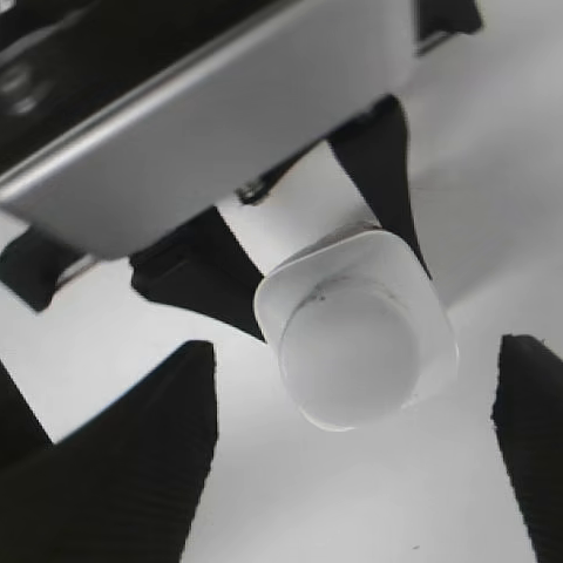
What's the spacing between the jaw tips and the cap near (346, 358)? (Unit: meters)
0.037 metres
